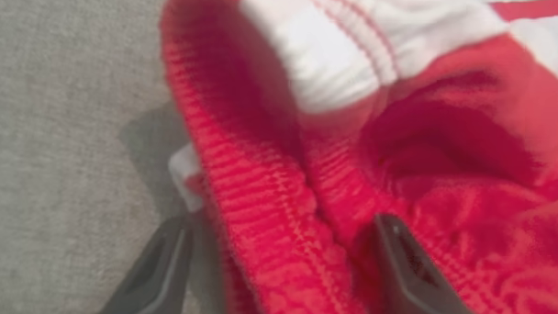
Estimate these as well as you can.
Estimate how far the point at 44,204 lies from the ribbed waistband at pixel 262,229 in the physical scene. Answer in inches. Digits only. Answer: 1.8
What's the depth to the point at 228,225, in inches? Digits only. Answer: 3.7
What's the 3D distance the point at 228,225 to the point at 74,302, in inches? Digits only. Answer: 1.3
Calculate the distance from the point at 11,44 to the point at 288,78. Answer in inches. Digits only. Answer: 2.8
